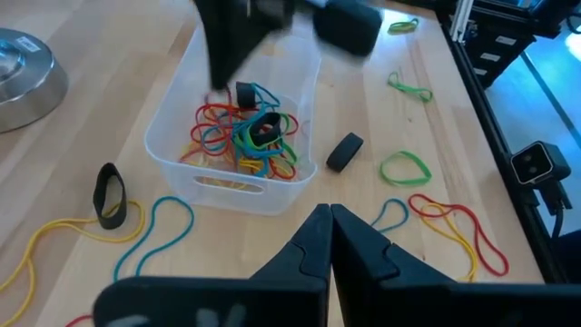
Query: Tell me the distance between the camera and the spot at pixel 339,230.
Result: Depth: 8.5 cm.
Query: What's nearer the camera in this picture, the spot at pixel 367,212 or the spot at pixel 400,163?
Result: The spot at pixel 367,212 is nearer.
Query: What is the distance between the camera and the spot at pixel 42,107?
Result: It's roughly 30.3 cm from the lens.
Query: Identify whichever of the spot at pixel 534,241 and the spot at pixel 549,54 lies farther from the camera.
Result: That would be the spot at pixel 549,54.
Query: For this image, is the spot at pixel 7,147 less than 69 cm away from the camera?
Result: yes
